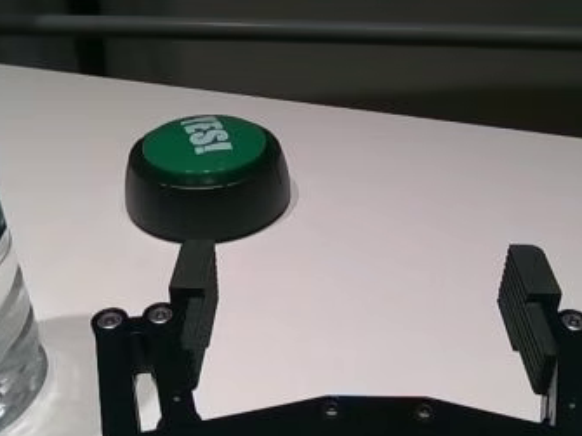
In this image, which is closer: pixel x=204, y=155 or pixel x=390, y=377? pixel x=390, y=377
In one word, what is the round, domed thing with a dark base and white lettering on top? Button
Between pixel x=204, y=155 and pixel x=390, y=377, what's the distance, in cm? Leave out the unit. 14
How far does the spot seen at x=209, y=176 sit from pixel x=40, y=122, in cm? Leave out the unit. 19
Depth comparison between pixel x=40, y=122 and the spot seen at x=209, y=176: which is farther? pixel x=40, y=122
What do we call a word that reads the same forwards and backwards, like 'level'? A word that reads the same in both directions is called a palindrome.
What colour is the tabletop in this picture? White, slightly pinkish
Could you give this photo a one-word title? Affirmation
